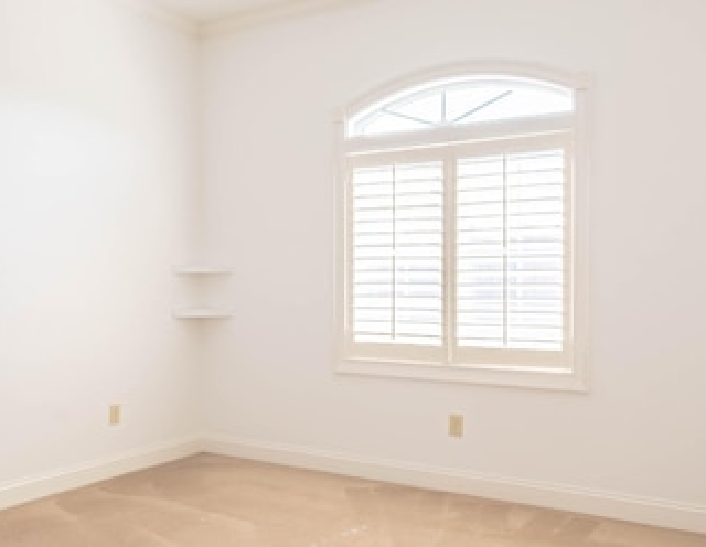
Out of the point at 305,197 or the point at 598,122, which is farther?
the point at 305,197

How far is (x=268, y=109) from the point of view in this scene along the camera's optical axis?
16.4 ft

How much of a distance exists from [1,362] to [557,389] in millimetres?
2863

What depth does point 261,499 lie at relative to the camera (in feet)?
13.5

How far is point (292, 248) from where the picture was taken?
4.88 m

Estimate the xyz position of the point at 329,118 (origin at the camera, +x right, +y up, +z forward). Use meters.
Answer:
(-0.15, 0.94, 4.76)

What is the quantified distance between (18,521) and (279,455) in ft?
5.47

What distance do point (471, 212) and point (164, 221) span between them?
6.45 feet

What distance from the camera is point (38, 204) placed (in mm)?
4145

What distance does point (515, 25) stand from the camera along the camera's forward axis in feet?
13.7

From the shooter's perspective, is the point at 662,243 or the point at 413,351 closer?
the point at 662,243

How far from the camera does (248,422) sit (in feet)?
16.5

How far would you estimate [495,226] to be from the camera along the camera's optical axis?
4.22m

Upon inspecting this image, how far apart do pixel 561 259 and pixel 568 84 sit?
87 cm

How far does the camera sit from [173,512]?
3.84 metres

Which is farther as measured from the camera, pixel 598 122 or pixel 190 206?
pixel 190 206

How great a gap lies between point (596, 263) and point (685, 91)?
880 mm

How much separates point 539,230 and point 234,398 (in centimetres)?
227

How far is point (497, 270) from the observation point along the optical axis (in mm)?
4213

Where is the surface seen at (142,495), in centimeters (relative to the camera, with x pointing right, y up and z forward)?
(-115, -121, 416)

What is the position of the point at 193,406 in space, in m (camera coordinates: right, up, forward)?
(-1.09, -0.90, 5.18)
